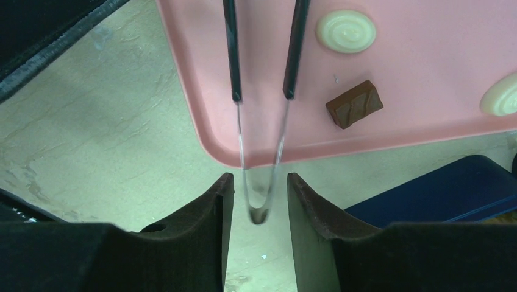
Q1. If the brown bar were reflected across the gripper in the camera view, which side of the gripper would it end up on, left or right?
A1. left

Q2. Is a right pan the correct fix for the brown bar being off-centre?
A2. yes

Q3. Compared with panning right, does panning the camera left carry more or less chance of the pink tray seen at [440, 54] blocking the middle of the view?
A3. less

